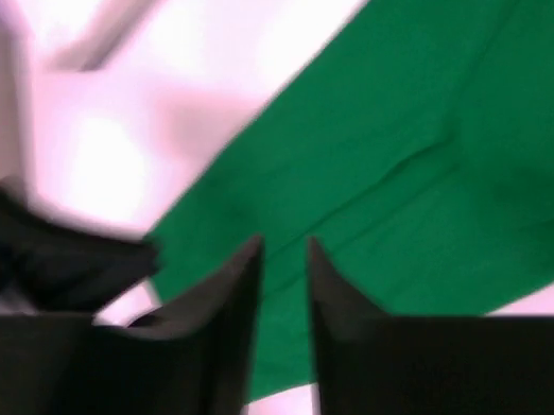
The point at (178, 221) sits 0.440 m from the camera.
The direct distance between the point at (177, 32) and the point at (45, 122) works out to 0.266 m.
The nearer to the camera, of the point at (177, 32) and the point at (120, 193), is the point at (177, 32).
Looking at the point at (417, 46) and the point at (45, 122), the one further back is the point at (45, 122).
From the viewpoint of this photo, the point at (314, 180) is 0.328 m away.
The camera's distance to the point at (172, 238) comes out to 0.453 m.
